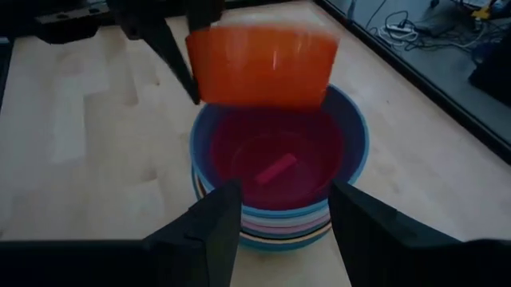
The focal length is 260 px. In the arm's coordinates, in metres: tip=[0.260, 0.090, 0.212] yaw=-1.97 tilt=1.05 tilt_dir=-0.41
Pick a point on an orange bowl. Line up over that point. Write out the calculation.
Orange bowl: pixel (263, 67)
Spot straight below the gripper: below the image
Gap right in the image ≈ -0.007 m
Gap up in the image ≈ 0.092 m
Image right, in the arm's axes = (cos(yaw), sin(yaw)) = (cos(-1.97), sin(-1.97)) = (-0.389, -0.921)
Image up, in the arm's axes = (-sin(yaw), cos(yaw)) = (0.921, -0.389)
Move = gap right × image right + gap up × image up = -0.007 × (-0.389, -0.921) + 0.092 × (0.921, -0.389) = (0.087, -0.029) m
Goal = tip + move = (0.260, 0.090) + (0.087, -0.029) = (0.347, 0.061) m
Length of the move = √(0.087² + (-0.029)²) = 0.092 m
Lined up before moving (within 0.02 m)? 0.092 ≥ 0.02, so no
